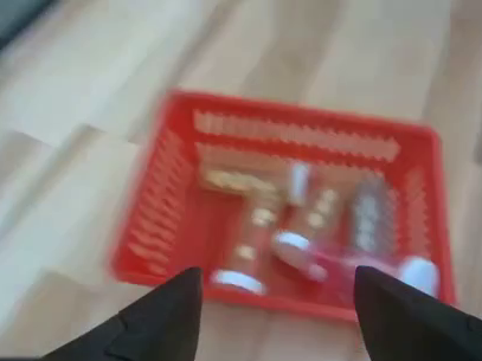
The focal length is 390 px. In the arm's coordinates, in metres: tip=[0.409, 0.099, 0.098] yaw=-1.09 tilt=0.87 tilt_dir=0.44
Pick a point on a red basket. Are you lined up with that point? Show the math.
Red basket: pixel (182, 218)
Going straight down, the gripper lands at: (250, 352)
Gap right in the image ≈ -0.043 m
Gap up in the image ≈ 0.080 m
Image right, in the arm's axes = (cos(yaw), sin(yaw)) = (cos(-1.09), sin(-1.09)) = (0.462, -0.887)
Image up, in the arm's axes = (-sin(yaw), cos(yaw)) = (0.887, 0.462)
Move = gap right × image right + gap up × image up = -0.043 × (0.462, -0.887) + 0.080 × (0.887, 0.462) = (0.051, 0.075) m
Goal = tip + move = (0.409, 0.099) + (0.051, 0.075) = (0.460, 0.174) m
Distance to move = √(0.051² + 0.075²) = 0.091 m
Lined up (within 0.02 m)? 0.091 ≥ 0.02, so no
